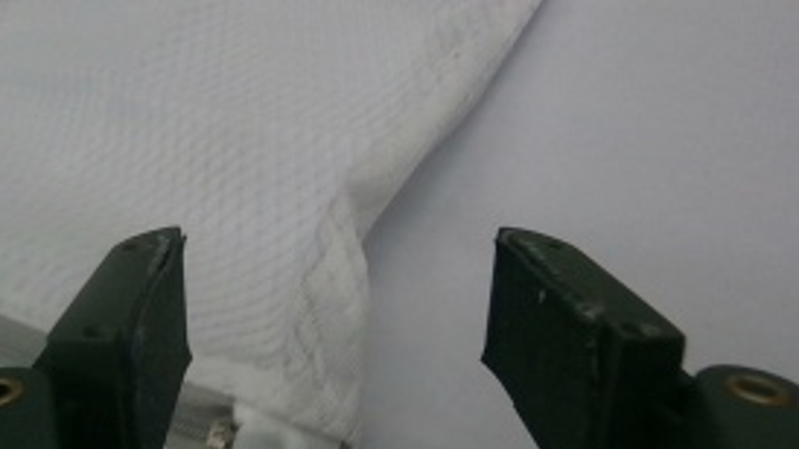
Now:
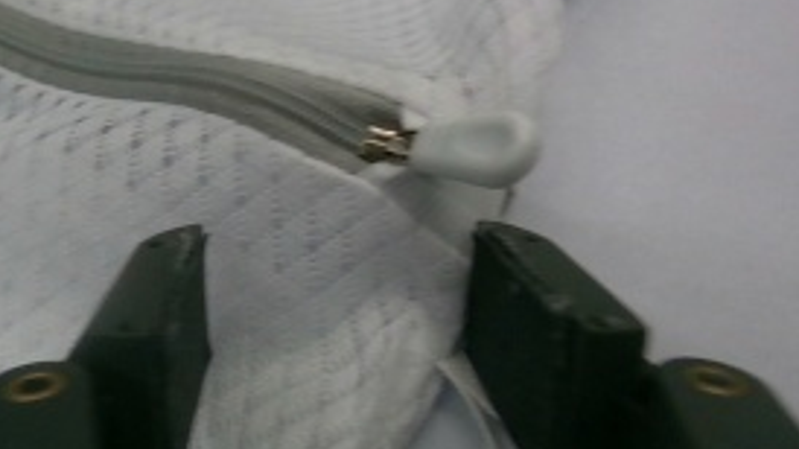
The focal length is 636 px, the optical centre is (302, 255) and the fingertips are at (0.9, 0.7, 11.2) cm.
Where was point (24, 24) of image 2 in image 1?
out of view
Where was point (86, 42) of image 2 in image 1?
[20, 330]
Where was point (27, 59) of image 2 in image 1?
out of view
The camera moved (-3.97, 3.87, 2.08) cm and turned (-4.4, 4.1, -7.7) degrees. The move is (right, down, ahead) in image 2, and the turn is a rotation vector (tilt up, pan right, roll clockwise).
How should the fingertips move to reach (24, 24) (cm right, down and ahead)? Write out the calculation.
In image 1: out of view, so can't triangulate
Estimated depth ≈ 12.4 cm
Right of the camera = (x - centre x) × depth / focal length = (24 - 302) × 12.4 / 636 = -5.4 cm
Down from the camera = (y - centre y) × depth / focal length = (24 - 255) × 12.4 / 636 = -4.5 cm
Offset = (right, down, depth) - fingertips = (-5.4, -4.5, 12.4) - (0.9, 0.7, 11.2) = (-6.3, -5.2, 1.2) cm
If I closed now, would that point be between the fingertips? no
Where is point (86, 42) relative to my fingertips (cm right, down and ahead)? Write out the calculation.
In image 1: (20, 330)
Lens distortion: small
Corrected for the turn = (20, 330) rotated by (4.4, -4.1, 7.7) degrees = (-40, 240)
Shift in y = 240 - 42 = 198 px
Pixels from centre = 240 - 255 = -15 px
Depth = (focal length × move down - pixels from centre × move ahead) / shift = (636 × 3.87 - (-15) × 2.08) / 198 = (2461.32 - (-31.2)) / 198 = 2492.52 / 198 = 12.6 cm
Right of the camera = (x - centre x) × depth / focal length = (86 - 302) × 12.6 / 636 = -4.3 cm
Down from the camera = (y - centre y) × depth / focal length = (42 - 255) × 12.6 / 636 = -4.2 cm
Offset = (right, down, depth) - fingertips = (-4.3, -4.2, 12.6) - (0.9, 0.7, 11.2) = (-5.2, -4.9, 1.4) cm
If I closed now, would that point be between the fingertips? no
